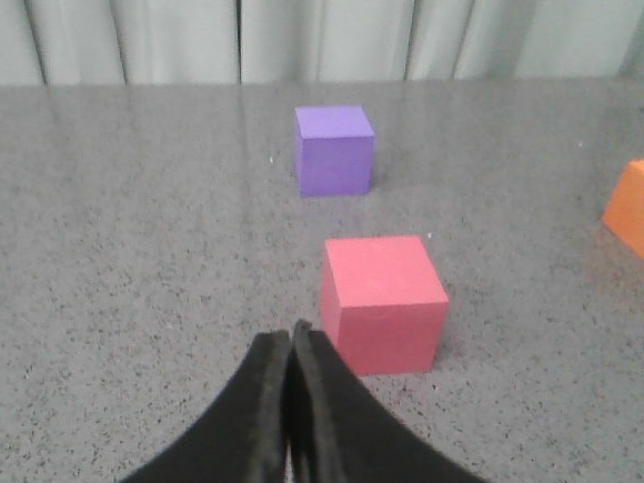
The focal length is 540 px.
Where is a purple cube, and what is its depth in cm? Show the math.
Location: (334, 152)
Edges: (333, 107), (335, 195)
Size in the image = sqrt((335 - 333)^2 + (195 - 107)^2) = 88 px
True size: about 7.8 cm
Depth = focal length * true size / size in the image = 540 * 7.8 / 88 = 47.9 cm
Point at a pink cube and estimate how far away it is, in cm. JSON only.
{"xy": [383, 297], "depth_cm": 29.6}
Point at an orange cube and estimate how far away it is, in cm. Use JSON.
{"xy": [623, 217], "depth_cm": 43.5}
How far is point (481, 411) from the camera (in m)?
0.311
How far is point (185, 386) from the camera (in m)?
0.321
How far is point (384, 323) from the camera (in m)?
0.300
